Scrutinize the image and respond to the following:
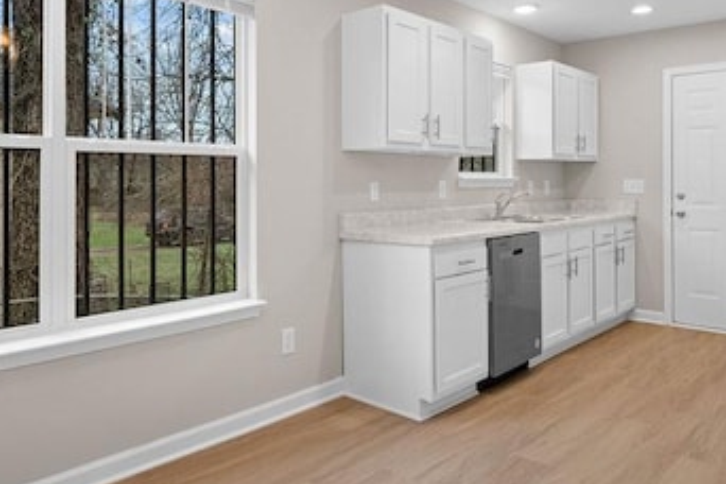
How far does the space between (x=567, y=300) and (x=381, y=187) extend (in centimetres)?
166

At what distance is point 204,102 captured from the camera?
10.4 feet

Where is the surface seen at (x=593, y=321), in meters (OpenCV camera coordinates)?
(1.76, 0.60, 4.93)

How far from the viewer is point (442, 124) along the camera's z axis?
3917 millimetres

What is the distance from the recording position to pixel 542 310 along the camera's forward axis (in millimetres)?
4261

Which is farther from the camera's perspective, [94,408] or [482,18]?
[482,18]

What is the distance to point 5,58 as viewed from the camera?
97.3 inches

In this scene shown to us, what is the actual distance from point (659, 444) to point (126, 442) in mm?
2422

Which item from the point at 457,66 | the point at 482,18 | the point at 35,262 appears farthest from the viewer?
the point at 482,18

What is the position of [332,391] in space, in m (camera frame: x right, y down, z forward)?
(-0.18, 0.85, 3.69)

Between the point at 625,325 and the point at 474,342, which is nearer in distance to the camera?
the point at 474,342

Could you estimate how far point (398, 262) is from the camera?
3442mm

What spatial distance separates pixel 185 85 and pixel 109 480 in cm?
181

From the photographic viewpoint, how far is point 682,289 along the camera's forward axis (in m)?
5.40

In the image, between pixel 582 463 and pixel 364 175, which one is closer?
pixel 582 463

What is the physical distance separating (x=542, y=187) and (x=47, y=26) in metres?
4.32

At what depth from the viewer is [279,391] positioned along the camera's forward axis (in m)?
3.41

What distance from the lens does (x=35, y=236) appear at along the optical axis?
257cm

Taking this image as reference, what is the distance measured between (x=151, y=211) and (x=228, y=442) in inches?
46.0

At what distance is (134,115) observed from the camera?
9.44ft

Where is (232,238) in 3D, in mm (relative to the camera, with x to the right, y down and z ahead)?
(-679, -23, 3299)

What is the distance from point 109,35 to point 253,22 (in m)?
0.73

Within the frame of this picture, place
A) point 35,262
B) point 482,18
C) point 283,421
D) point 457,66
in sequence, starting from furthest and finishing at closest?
point 482,18
point 457,66
point 283,421
point 35,262
